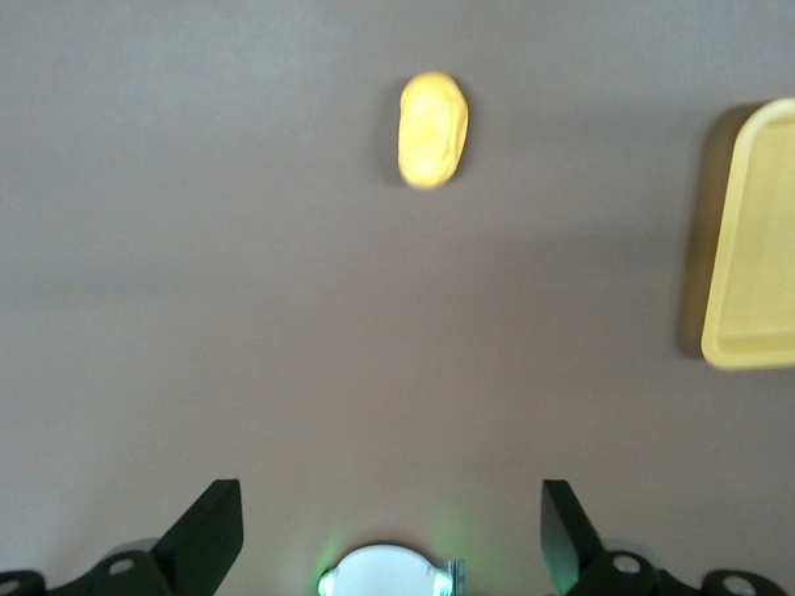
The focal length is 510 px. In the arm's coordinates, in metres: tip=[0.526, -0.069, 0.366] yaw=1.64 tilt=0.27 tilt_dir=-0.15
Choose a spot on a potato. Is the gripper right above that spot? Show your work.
Potato: at (432, 129)
Where the gripper would land: (434, 255)
Offset right in the image ≈ 0.002 m
Offset up in the image ≈ 0.119 m
Image right, in the arm's axes = (cos(yaw), sin(yaw)) = (cos(1.64), sin(1.64)) = (-0.069, 0.998)
Image up, in the arm's axes = (-sin(yaw), cos(yaw)) = (-0.998, -0.069)
Move = offset right * image right + offset up * image up = 0.002 * (-0.069, 0.998) + 0.119 * (-0.998, -0.069) = (-0.119, -0.006) m
Goal = tip + move = (0.526, -0.069) + (-0.119, -0.006) = (0.407, -0.075) m
Length of the move = sqrt((-0.119)^2 + (-0.006)^2) = 0.119 m
Lined up (within 0.02 m)? 0.119 >= 0.02, so no
